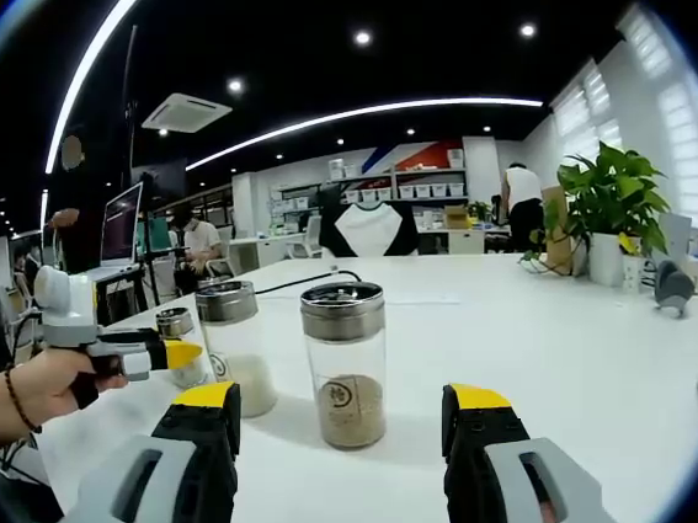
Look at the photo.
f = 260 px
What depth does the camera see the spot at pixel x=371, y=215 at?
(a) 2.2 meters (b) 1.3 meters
(b)
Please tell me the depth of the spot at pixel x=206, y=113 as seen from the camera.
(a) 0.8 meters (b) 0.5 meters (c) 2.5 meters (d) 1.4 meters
(c)
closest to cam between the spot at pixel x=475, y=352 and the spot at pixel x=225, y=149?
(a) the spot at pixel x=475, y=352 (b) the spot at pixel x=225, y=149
(a)
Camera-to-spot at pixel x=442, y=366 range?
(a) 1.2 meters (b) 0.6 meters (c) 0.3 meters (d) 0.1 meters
(c)
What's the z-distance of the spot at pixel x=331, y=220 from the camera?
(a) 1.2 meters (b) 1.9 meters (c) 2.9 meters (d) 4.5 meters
(a)
